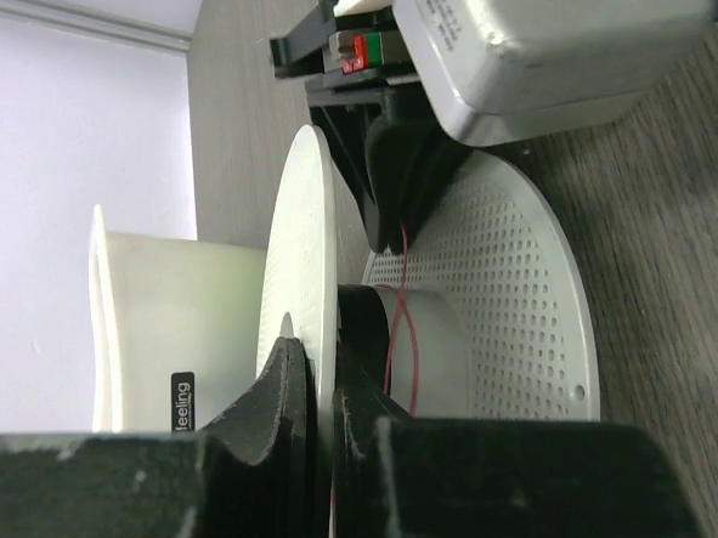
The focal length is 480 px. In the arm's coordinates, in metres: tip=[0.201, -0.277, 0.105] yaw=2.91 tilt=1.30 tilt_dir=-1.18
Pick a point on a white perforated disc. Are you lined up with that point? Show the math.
White perforated disc: pixel (492, 249)
Going straight down, the gripper lands at: (434, 347)
Gap right in the image ~ 0.011 m
Gap up in the image ~ 0.035 m
Image right, in the arm's axes = (cos(yaw), sin(yaw)) = (cos(2.91), sin(2.91)) = (-0.973, 0.230)
Image up, in the arm's axes = (-sin(yaw), cos(yaw)) = (-0.230, -0.973)
Move = gap right * image right + gap up * image up = 0.011 * (-0.973, 0.230) + 0.035 * (-0.230, -0.973) = (-0.019, -0.032) m
Goal = tip + move = (0.201, -0.277) + (-0.019, -0.032) = (0.182, -0.309) m
Distance to move = sqrt((-0.019)**2 + (-0.032)**2) = 0.037 m
Lined up (within 0.02 m)? 0.037 >= 0.02, so no
